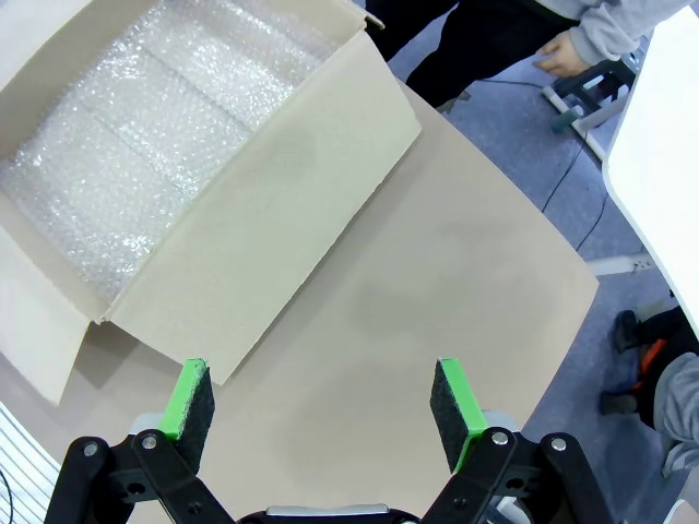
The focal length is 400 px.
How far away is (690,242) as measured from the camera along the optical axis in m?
0.57

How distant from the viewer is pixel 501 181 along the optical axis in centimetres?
45.9

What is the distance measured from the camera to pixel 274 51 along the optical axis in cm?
39.3

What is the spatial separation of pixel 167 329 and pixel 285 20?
1.162 ft

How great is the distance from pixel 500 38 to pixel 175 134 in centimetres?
65.6

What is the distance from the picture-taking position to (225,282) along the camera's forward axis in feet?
1.06

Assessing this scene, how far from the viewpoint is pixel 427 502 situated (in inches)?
15.69

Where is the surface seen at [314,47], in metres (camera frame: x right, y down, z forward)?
(-0.040, -0.246, 0.390)

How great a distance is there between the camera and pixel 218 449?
0.36 metres

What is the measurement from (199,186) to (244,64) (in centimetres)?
15.0

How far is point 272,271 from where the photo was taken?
0.35 m

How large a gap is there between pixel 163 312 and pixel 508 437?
0.28 meters

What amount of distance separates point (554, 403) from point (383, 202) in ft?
4.71

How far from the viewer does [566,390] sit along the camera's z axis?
1.45 meters

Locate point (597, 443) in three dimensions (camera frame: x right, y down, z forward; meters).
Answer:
(1.163, 0.817, 1.467)

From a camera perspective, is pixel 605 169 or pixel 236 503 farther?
pixel 605 169

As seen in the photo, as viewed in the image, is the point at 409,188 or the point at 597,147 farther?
the point at 597,147

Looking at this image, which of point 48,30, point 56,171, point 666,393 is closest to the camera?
point 48,30

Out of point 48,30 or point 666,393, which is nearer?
point 48,30

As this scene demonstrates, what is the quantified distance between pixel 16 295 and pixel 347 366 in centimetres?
32.8

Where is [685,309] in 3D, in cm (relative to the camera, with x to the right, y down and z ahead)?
(64.4, 7.6, 55.8)

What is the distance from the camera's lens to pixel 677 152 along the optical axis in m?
0.60

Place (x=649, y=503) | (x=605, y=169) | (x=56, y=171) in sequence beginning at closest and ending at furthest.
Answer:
(x=56, y=171) < (x=605, y=169) < (x=649, y=503)
